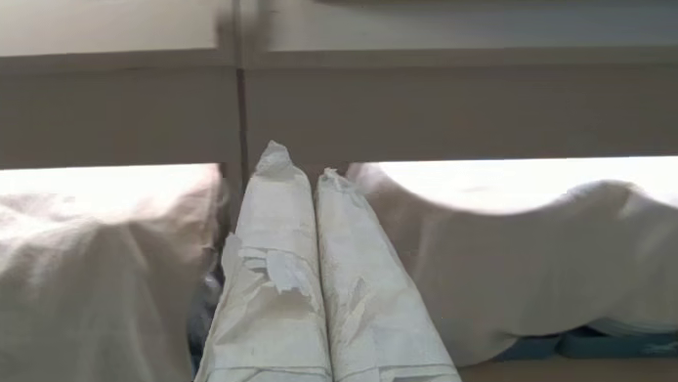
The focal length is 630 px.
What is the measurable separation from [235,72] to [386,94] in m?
0.111

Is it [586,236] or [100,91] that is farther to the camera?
[586,236]

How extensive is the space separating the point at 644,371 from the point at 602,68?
52.8 cm

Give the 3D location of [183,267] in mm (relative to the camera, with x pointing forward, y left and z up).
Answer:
(727, 184, -89)

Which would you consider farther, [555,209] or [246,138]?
[555,209]

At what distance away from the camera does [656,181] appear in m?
0.759

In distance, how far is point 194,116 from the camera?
0.481 metres

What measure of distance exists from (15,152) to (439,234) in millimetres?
452

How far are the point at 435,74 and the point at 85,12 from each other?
0.898ft

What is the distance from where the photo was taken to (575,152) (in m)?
0.532

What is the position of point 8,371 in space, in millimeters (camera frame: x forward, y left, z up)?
(720, 406, -222)

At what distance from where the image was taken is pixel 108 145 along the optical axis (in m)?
0.487

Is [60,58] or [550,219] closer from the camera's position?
[60,58]

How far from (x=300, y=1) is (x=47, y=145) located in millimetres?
231

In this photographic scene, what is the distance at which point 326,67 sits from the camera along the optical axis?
46.2 centimetres

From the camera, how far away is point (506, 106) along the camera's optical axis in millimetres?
495

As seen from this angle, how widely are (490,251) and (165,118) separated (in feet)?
1.385

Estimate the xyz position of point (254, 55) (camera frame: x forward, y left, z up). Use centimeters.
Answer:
(44.8, 6.0, 9.5)

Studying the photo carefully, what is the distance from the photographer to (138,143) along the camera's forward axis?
0.490 m

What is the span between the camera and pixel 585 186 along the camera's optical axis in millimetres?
739

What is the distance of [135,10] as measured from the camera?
1.614 ft
